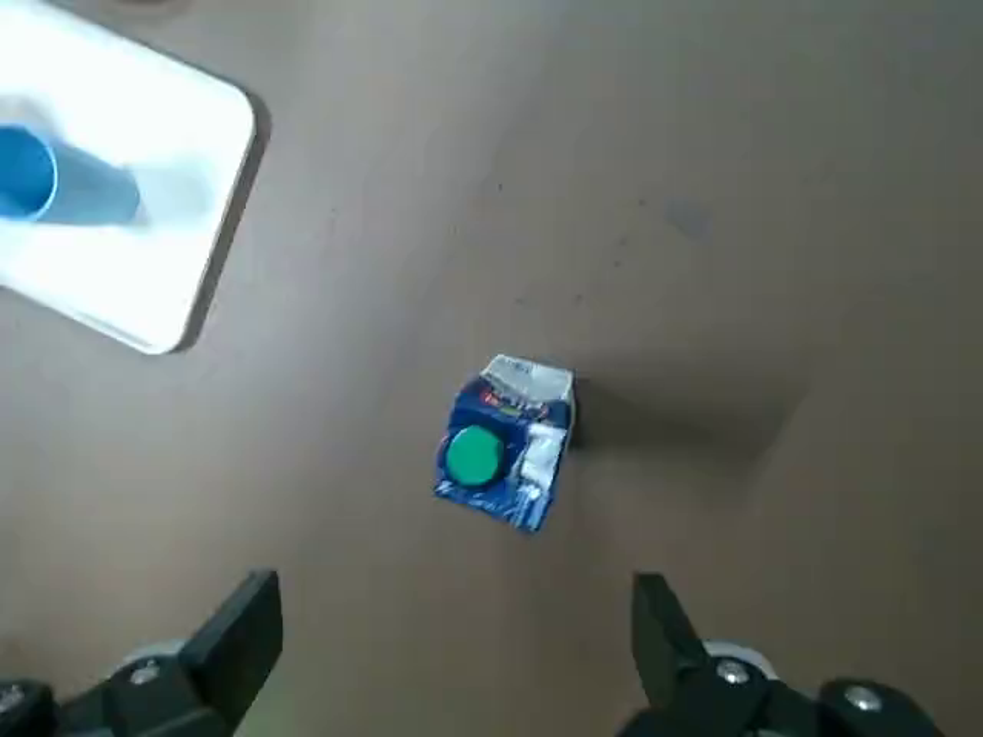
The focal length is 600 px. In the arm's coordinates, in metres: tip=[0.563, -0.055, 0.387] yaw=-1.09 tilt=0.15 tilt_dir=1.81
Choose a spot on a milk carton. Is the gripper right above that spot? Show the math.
Milk carton: pixel (507, 442)
Going straight down, the gripper lands at: (528, 438)
Error right in the image ≈ -0.013 m
Error up in the image ≈ -0.004 m
Image right, in the arm's axes = (cos(yaw), sin(yaw)) = (cos(-1.09), sin(-1.09)) = (0.462, -0.887)
Image up, in the arm's axes = (-sin(yaw), cos(yaw)) = (0.887, 0.462)
Move = error right * image right + error up * image up = -0.013 * (0.462, -0.887) + (-0.004) * (0.887, 0.462) = (-0.010, 0.010) m
Goal = tip + move = (0.563, -0.055) + (-0.010, 0.010) = (0.553, -0.045) m
Length of the move = sqrt((-0.010)^2 + 0.010^2) = 0.014 m
Lined up (within 0.02 m)? 0.014 < 0.02, so yes
